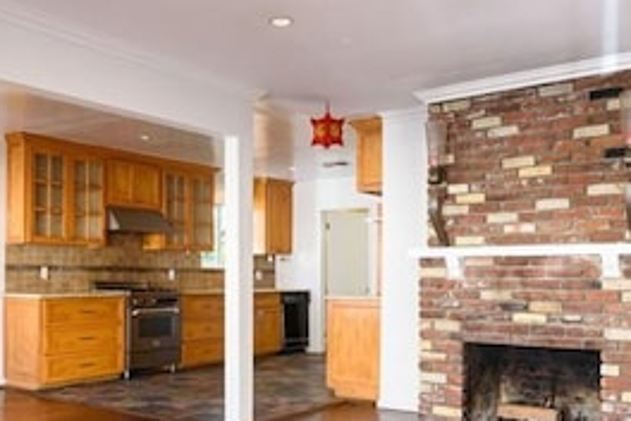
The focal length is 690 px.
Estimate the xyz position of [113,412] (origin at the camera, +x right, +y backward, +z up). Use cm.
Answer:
(-166, -548, -166)

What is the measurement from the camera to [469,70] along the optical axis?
4.75 meters

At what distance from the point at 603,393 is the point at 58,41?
3.85 m

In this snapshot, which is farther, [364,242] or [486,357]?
[364,242]

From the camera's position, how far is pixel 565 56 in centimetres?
447

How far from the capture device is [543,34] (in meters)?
4.08

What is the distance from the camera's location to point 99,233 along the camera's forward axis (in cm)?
730

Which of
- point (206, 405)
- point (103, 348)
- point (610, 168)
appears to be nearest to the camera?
point (610, 168)

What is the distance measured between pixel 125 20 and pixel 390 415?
3549 millimetres

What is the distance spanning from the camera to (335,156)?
8.29 m

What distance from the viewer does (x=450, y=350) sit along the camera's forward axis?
4.95m

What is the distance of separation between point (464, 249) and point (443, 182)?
1.79 ft

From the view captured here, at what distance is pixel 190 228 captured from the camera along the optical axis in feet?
27.8

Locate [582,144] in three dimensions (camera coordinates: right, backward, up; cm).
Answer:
(170, -463, 40)

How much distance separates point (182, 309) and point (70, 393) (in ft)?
6.25

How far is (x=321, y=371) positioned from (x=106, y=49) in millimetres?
4675

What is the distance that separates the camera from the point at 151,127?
650 centimetres

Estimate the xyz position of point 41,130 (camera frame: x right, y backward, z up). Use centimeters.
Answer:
(-264, -661, 75)

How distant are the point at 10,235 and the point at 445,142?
430cm

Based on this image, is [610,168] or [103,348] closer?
[610,168]

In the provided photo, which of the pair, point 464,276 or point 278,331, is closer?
point 464,276

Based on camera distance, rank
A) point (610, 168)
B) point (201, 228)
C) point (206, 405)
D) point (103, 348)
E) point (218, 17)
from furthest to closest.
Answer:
1. point (201, 228)
2. point (103, 348)
3. point (206, 405)
4. point (610, 168)
5. point (218, 17)

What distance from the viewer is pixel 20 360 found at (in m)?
6.55
